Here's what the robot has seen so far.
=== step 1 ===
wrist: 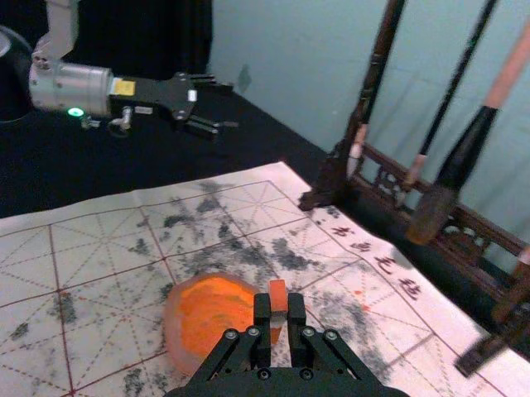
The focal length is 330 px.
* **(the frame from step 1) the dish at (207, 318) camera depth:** 27.8 cm.
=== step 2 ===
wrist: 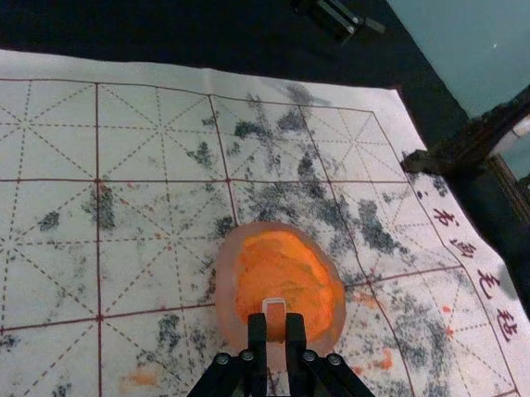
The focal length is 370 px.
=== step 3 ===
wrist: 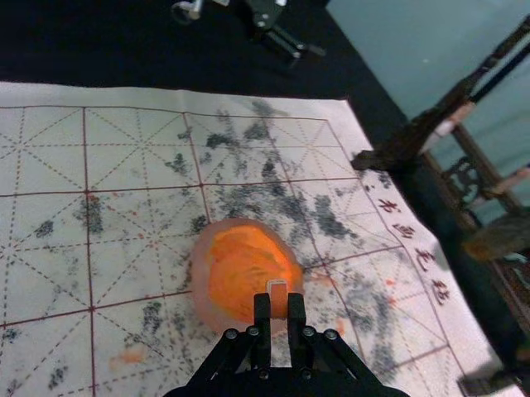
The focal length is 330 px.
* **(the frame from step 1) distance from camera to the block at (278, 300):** 15.2 cm.
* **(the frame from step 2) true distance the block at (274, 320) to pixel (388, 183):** 25.3 cm.
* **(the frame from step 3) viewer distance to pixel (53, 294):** 22.4 cm.
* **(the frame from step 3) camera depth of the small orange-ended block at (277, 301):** 15.3 cm.
